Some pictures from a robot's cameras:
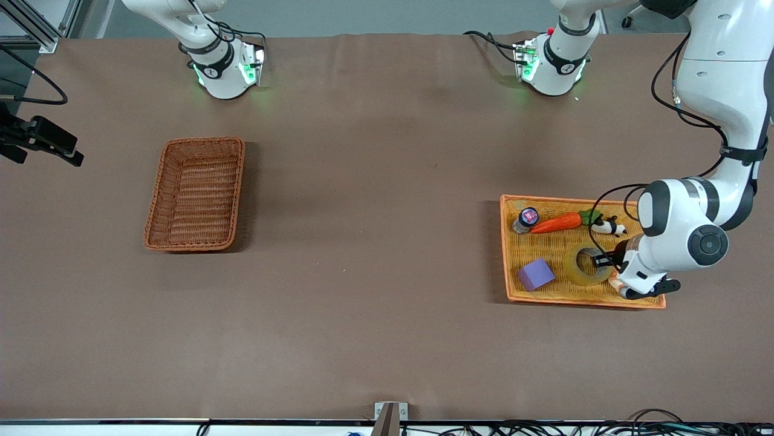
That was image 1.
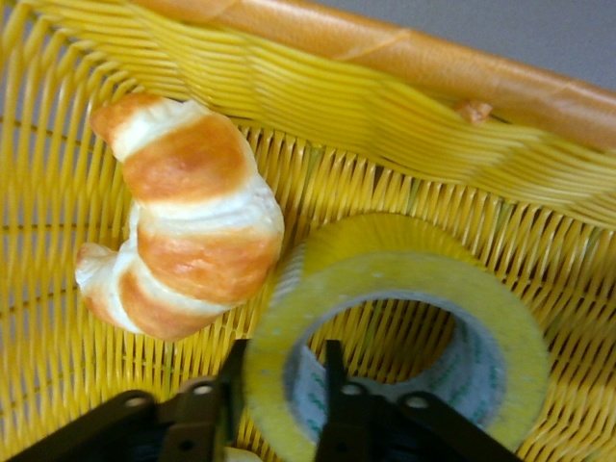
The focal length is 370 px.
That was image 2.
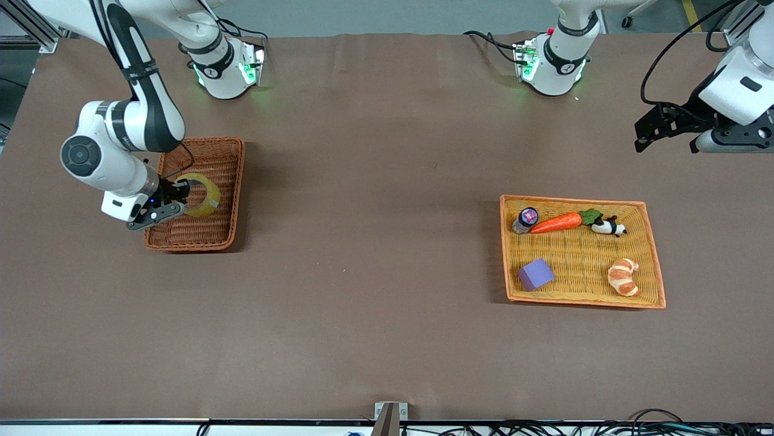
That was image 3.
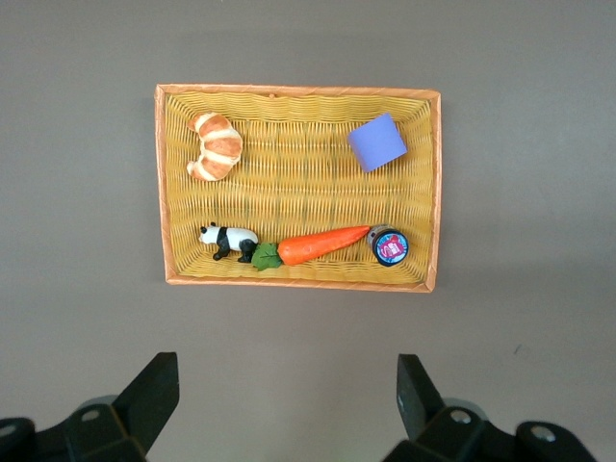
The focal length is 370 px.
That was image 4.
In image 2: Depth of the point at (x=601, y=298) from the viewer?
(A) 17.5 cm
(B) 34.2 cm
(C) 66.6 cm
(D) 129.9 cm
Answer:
A
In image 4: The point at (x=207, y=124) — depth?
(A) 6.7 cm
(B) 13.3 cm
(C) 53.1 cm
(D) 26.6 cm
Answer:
C
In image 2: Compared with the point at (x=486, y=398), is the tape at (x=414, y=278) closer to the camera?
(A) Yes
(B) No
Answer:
A
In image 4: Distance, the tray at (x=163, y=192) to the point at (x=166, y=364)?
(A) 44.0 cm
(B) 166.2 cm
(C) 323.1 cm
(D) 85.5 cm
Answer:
A
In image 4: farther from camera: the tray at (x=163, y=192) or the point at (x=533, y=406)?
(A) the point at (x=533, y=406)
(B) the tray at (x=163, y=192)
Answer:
A
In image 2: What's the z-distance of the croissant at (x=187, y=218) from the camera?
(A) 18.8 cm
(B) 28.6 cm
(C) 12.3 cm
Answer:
C
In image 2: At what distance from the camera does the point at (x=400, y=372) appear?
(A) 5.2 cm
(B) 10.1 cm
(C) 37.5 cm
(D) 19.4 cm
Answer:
D
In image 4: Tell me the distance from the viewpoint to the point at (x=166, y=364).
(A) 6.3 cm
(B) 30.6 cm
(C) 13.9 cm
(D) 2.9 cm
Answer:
C
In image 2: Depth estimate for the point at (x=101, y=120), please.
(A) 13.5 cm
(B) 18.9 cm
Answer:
A
